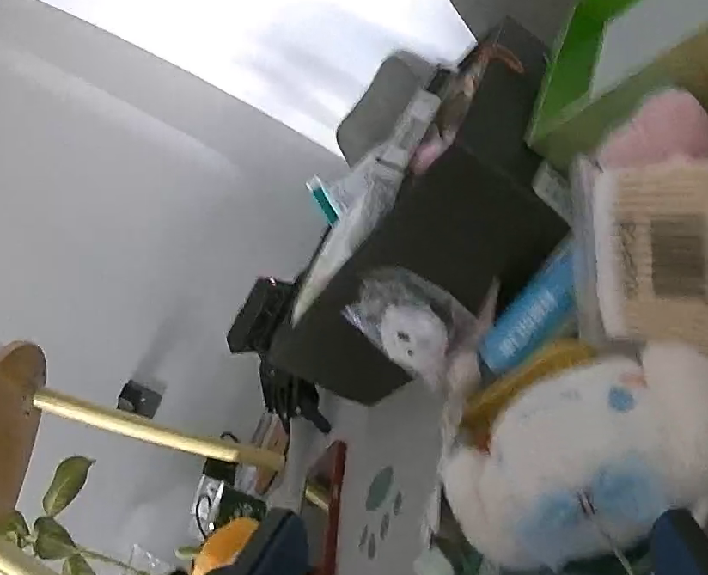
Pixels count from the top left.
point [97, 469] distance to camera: 0.944 m
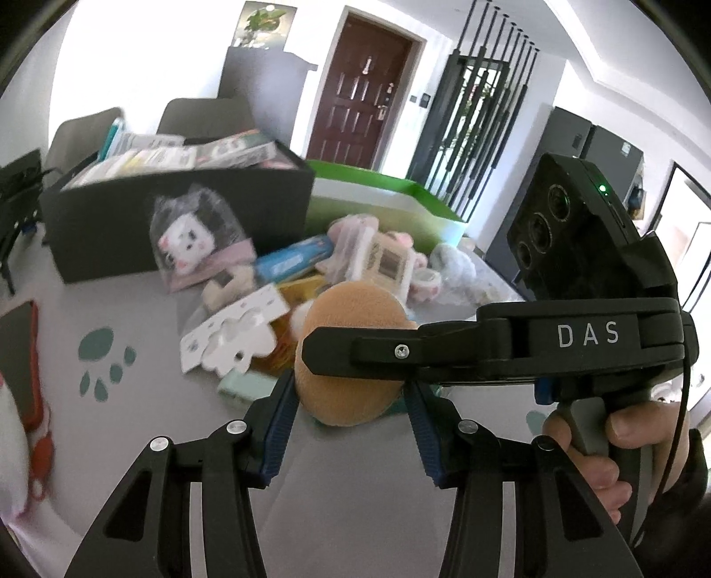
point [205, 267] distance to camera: 0.243 m
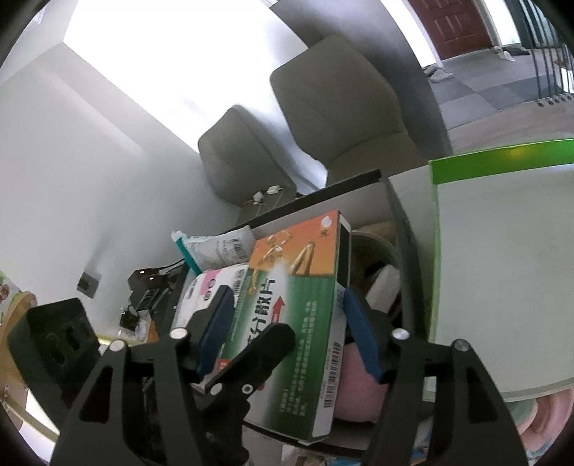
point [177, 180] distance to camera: 1.065 m
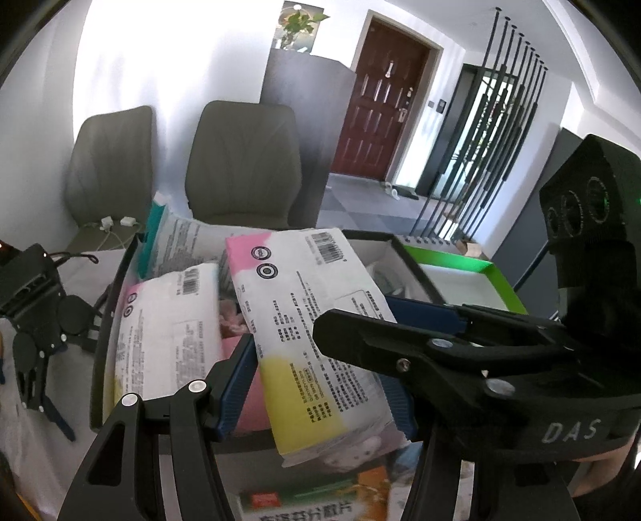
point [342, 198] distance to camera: 2.319 m
